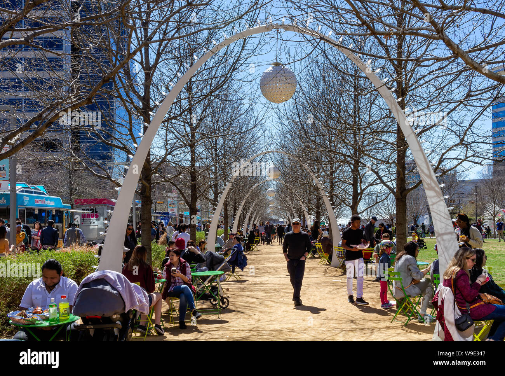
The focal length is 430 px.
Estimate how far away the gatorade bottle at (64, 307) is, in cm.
506.6
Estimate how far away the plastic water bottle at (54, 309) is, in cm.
495.3
